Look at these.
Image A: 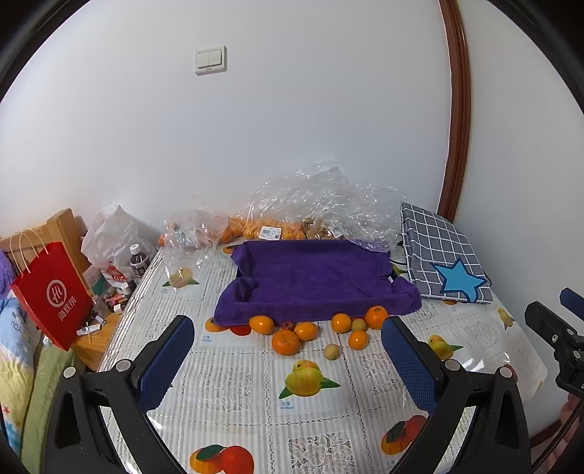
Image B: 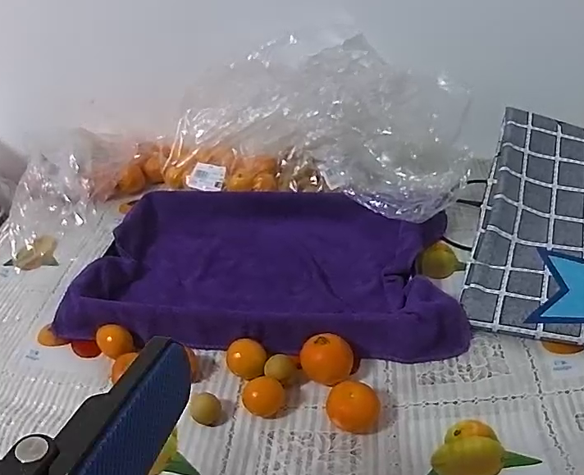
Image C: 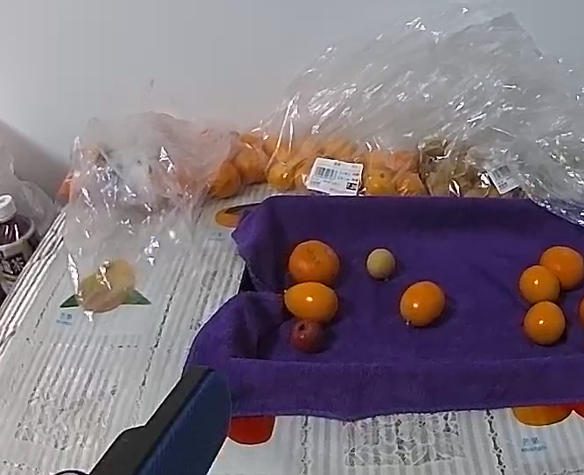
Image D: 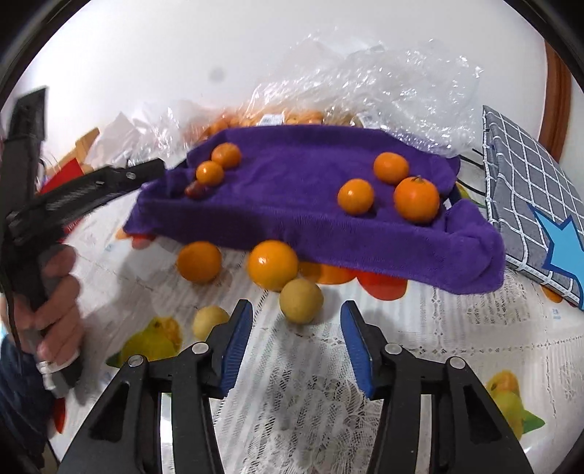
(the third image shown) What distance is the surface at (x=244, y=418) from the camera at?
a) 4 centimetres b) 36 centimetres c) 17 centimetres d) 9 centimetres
b)
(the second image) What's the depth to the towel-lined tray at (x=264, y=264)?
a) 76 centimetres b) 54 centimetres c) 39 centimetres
b)
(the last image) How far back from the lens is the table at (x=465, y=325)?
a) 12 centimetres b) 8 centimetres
a)
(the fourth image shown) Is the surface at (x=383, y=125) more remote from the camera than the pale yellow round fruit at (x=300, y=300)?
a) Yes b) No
a)
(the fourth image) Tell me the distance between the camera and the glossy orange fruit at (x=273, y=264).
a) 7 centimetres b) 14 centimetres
b)
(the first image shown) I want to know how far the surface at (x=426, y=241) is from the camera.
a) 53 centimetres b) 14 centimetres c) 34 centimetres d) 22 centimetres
a)
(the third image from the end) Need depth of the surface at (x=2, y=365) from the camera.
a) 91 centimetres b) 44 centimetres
b)
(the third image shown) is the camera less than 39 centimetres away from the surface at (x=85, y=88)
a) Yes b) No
b)
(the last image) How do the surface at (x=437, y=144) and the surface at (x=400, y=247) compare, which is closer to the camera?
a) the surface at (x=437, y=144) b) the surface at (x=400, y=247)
b)
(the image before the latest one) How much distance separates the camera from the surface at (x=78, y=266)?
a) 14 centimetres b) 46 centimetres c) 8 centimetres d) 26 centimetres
b)
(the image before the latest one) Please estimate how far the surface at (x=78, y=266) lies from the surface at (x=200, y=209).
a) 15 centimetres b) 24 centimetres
a)
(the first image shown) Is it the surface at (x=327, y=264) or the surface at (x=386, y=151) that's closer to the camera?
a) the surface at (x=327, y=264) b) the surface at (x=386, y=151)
a)
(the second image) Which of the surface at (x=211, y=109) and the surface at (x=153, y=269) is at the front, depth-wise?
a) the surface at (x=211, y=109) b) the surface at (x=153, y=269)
b)
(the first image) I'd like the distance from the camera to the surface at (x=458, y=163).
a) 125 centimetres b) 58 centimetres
b)
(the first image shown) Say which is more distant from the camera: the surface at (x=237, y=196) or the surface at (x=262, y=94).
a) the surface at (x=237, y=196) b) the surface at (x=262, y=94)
a)
